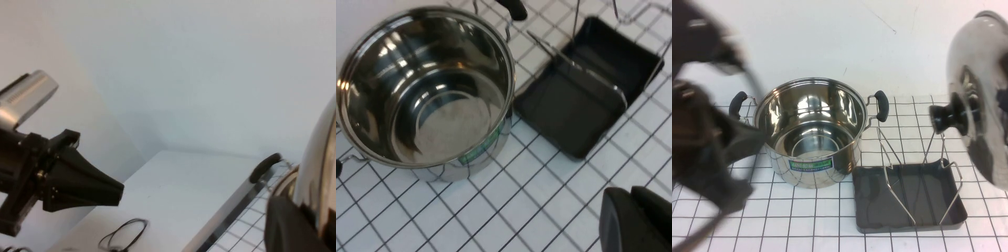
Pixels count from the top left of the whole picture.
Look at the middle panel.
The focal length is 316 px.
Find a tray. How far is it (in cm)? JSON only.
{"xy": [567, 116], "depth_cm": 51.3}
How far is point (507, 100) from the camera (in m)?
0.393
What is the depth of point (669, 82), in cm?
51.7
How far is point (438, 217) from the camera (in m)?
0.474
